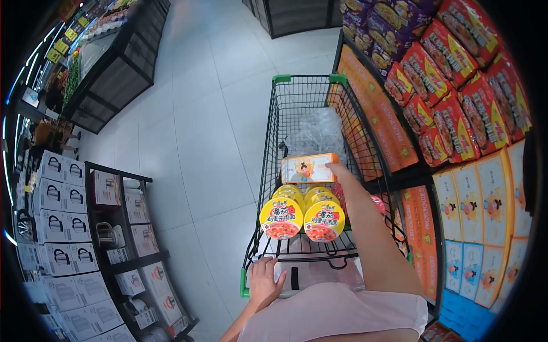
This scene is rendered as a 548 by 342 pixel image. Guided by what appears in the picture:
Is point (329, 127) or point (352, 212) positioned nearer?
point (352, 212)

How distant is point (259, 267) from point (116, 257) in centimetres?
126.5

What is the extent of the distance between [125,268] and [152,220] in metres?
0.71

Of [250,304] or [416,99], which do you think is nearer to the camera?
[250,304]

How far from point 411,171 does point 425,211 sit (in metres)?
0.20

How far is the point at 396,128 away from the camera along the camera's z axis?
2.028 feet

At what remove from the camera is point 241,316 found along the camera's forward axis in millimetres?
335

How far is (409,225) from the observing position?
0.69 metres

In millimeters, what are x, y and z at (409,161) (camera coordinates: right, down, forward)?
(622, -43, 602)

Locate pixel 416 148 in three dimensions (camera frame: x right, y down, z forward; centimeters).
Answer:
(60.1, -9.5, 53.0)

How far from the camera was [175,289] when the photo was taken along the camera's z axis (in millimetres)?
1245

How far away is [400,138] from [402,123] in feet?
0.26

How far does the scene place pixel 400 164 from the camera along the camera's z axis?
0.68 m

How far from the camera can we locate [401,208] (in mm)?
745

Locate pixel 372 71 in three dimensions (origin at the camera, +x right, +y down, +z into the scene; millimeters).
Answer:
(477, -462, 616)

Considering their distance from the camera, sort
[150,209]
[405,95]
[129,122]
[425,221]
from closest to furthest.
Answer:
[405,95] → [425,221] → [150,209] → [129,122]

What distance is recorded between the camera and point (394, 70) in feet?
1.44

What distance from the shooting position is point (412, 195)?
0.63 meters

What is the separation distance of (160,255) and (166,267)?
14.4 cm

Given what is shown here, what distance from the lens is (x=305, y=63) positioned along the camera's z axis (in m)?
1.57

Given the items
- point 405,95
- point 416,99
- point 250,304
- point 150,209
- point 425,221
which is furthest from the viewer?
point 150,209

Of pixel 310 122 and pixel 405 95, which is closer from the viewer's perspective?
pixel 405 95

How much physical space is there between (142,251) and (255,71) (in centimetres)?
205.0
